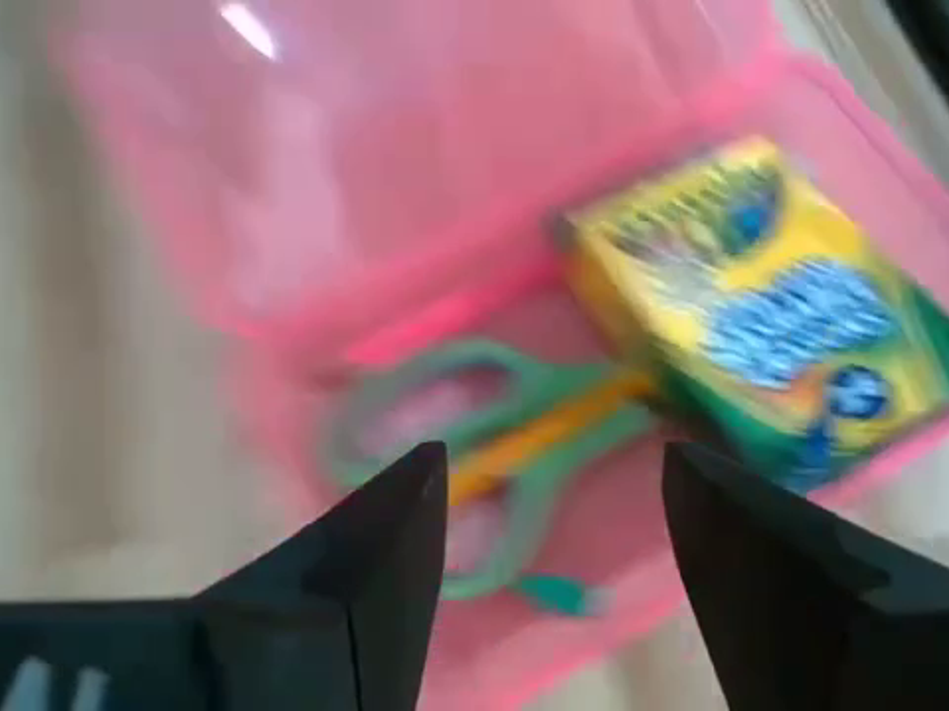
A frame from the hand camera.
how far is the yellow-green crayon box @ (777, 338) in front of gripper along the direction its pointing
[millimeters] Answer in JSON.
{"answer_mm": 65}
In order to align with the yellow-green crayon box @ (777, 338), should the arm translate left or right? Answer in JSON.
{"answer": "right"}
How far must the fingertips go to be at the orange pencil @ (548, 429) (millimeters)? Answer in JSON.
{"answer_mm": 92}
